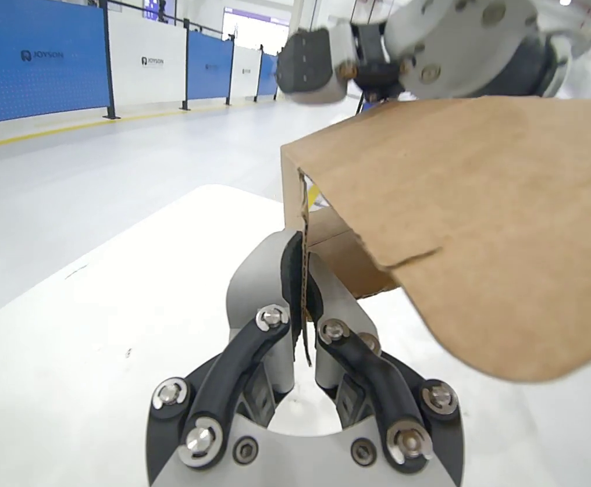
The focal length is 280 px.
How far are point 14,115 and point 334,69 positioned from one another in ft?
10.098

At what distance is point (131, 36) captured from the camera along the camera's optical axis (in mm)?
2931

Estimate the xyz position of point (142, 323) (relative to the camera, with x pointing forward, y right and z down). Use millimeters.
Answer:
(296, -166, 86)

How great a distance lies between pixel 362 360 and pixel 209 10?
25.172 ft

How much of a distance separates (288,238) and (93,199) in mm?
2013

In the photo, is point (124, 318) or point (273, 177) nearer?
point (124, 318)

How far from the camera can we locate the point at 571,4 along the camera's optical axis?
4941 millimetres

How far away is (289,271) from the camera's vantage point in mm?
110

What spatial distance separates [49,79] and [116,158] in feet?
3.077

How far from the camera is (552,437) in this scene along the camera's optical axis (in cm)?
27.5

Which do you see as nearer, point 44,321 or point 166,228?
point 44,321

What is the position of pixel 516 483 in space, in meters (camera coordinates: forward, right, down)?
(0.228, 0.212, 0.229)

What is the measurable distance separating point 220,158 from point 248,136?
44.06 inches

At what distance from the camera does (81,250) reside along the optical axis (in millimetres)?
1313

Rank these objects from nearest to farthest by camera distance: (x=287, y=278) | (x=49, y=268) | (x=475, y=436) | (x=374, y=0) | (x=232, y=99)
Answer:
(x=287, y=278), (x=475, y=436), (x=49, y=268), (x=232, y=99), (x=374, y=0)

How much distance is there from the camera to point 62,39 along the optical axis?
7.442 ft

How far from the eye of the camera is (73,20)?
230.0cm

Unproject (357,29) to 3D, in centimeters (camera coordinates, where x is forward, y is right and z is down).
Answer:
(16.5, 3.7, -12.7)

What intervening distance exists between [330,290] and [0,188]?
2.306m

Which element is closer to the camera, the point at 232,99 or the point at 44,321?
the point at 44,321

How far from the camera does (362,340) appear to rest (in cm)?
8.5

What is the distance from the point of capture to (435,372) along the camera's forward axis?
32.5 centimetres

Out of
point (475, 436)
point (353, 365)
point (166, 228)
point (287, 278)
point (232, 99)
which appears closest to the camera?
point (353, 365)
